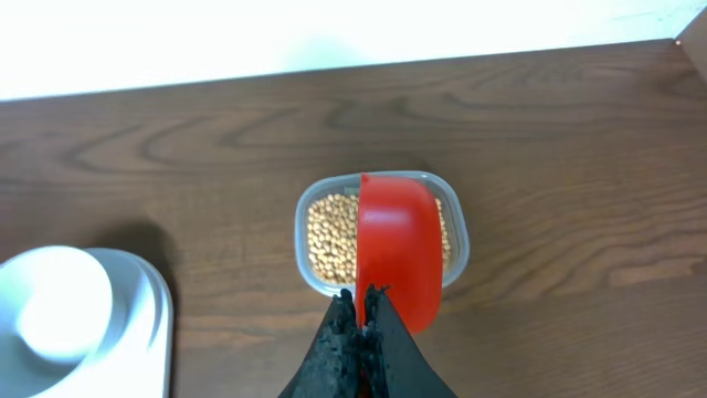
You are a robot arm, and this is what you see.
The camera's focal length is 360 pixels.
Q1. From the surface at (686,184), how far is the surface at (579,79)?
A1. About 20.3 cm.

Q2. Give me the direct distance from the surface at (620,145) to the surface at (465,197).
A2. About 24.8 cm.

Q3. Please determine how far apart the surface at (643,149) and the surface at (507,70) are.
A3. About 21.6 cm.

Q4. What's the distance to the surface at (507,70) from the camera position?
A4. About 54.3 cm.

